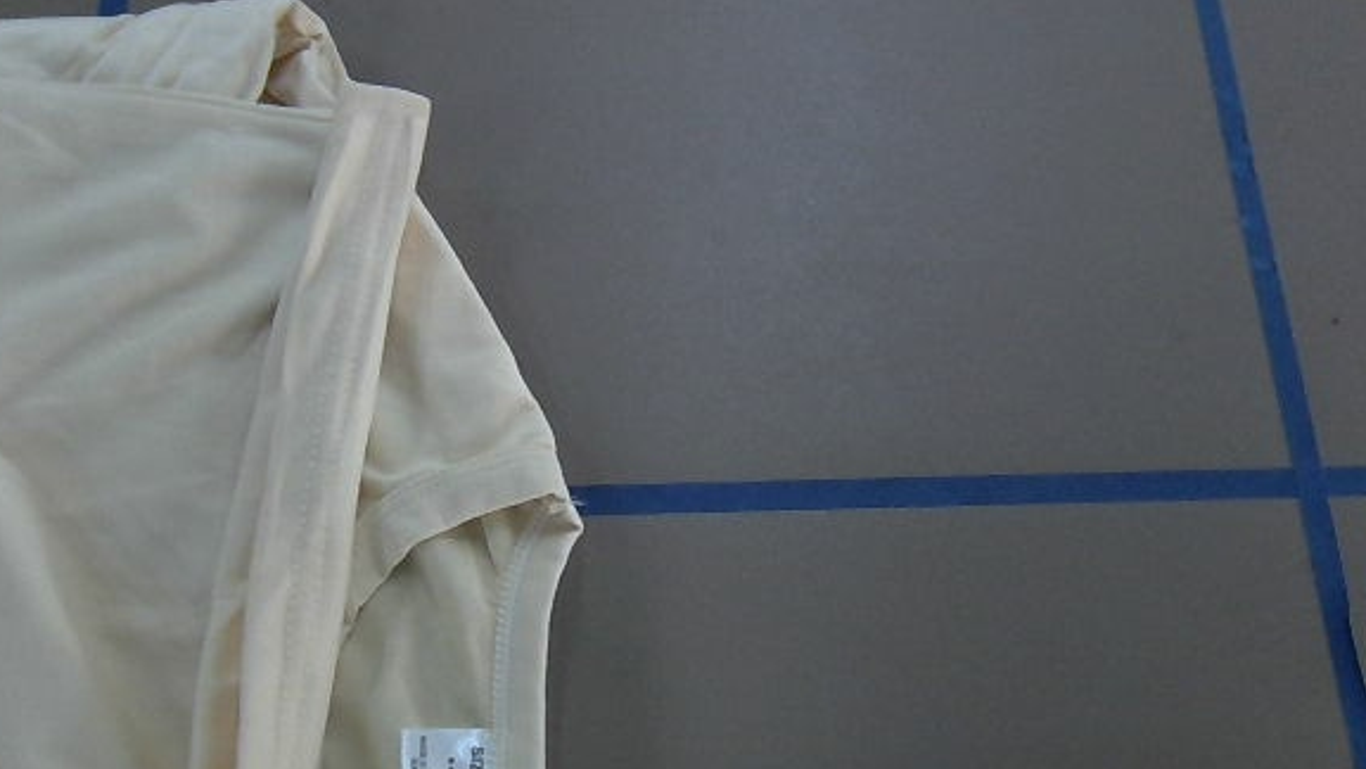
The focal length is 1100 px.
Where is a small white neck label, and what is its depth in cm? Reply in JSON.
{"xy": [444, 760], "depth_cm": 31.4}
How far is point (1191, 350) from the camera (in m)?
0.368
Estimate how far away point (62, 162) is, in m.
0.361
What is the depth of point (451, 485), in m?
0.329
